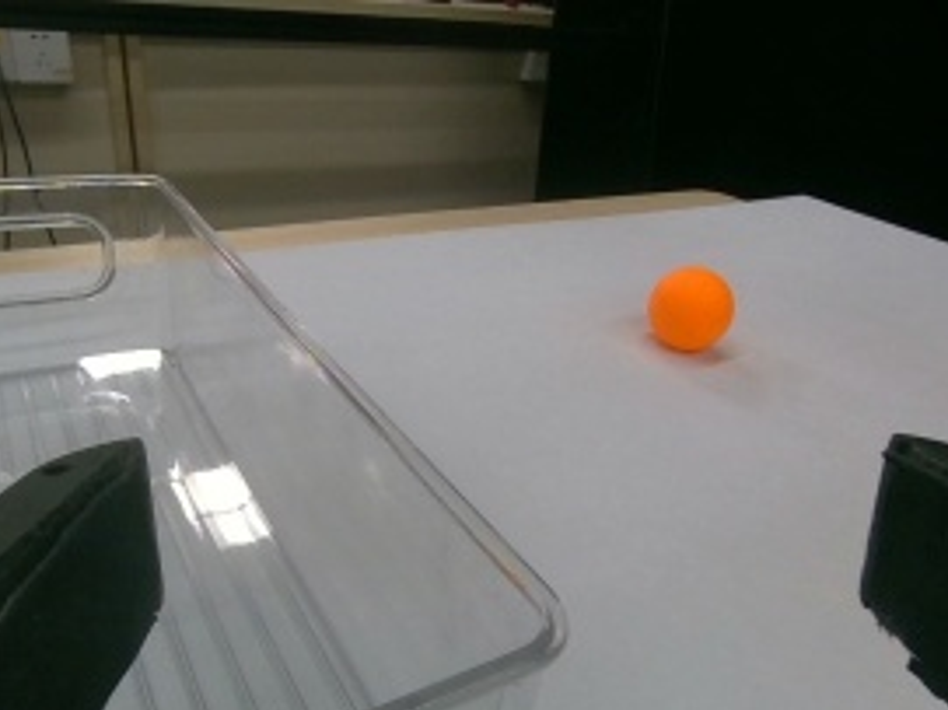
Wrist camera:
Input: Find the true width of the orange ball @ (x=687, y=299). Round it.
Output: Roughly 0.04 m
